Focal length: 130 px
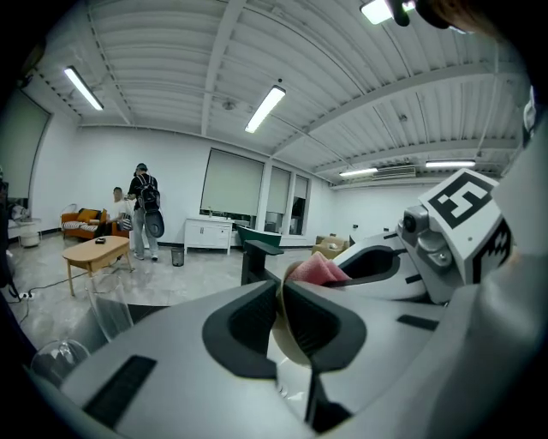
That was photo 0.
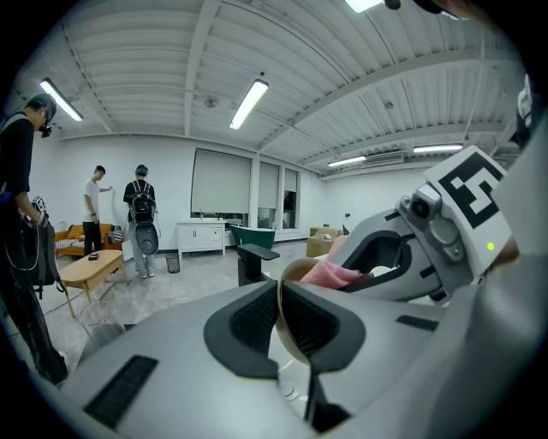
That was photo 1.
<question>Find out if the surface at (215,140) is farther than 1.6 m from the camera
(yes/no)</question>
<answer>Yes</answer>
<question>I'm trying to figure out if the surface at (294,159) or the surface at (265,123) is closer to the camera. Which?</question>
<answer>surface at (265,123)</answer>
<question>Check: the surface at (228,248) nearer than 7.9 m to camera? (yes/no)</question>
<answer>Yes</answer>
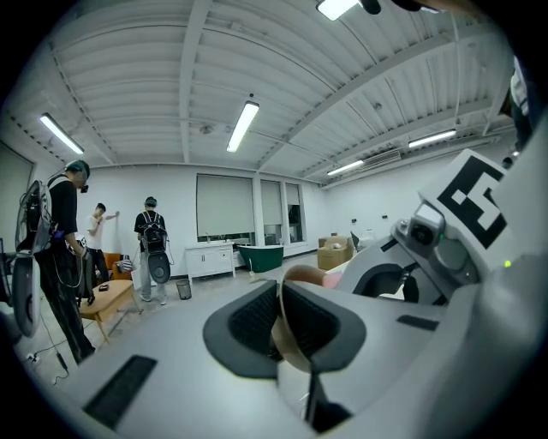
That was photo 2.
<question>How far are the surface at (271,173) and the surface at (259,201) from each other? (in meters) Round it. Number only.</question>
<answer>1.0</answer>
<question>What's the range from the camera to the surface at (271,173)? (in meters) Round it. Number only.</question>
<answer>3.9</answer>
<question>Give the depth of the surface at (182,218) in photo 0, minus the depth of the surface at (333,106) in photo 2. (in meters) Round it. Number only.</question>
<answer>1.3</answer>
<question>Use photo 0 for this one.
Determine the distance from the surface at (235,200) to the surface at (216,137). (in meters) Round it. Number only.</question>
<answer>1.7</answer>
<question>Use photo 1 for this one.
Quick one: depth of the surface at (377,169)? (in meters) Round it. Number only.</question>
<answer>3.3</answer>
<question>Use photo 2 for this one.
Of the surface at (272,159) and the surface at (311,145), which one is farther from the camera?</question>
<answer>surface at (272,159)</answer>
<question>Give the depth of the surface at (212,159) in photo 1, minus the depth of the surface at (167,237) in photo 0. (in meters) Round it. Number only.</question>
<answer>0.5</answer>
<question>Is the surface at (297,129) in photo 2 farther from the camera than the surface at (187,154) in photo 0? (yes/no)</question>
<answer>No</answer>
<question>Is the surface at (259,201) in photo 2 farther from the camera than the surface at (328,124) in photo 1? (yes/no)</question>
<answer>Yes</answer>
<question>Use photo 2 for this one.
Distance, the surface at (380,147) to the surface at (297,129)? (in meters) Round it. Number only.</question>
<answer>2.4</answer>
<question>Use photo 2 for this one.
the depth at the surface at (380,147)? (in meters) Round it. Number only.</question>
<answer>2.6</answer>
